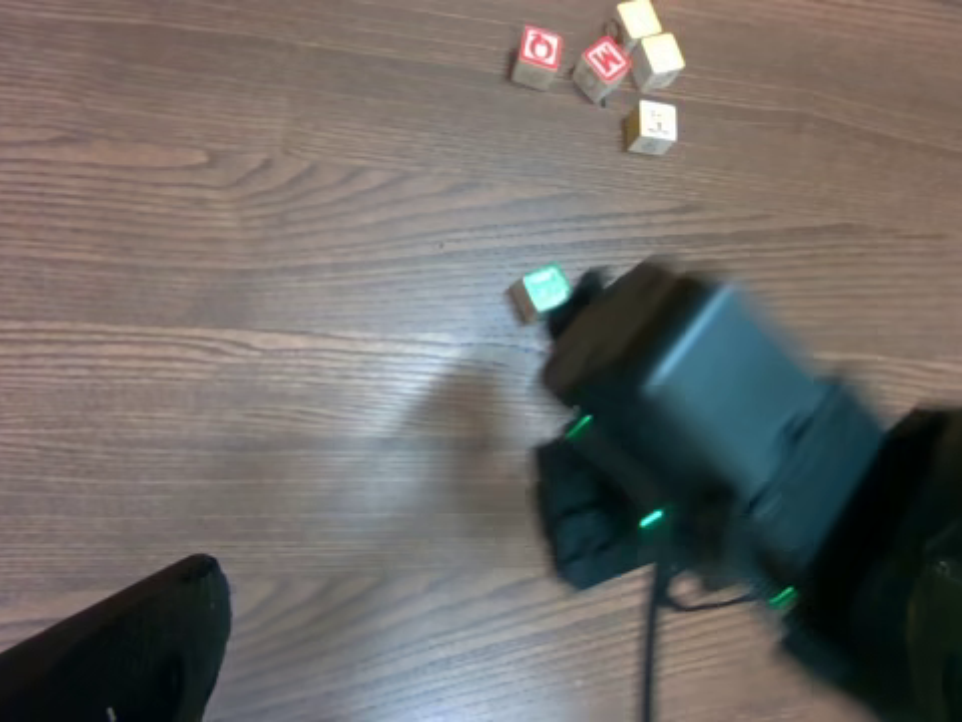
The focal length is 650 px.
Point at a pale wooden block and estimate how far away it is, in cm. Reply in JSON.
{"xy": [652, 119], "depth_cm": 50.4}
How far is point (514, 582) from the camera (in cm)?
45.6
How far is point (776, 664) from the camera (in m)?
0.506
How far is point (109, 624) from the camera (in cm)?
7.1
